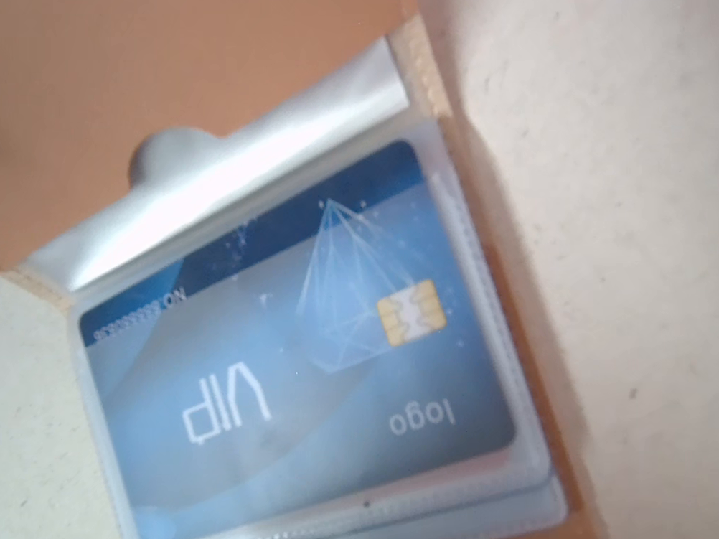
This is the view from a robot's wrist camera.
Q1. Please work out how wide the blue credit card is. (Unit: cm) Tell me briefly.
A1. It measures about 5.5 centimetres.

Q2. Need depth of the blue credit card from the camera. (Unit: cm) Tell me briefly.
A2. The camera is 9.6 centimetres from the blue credit card.

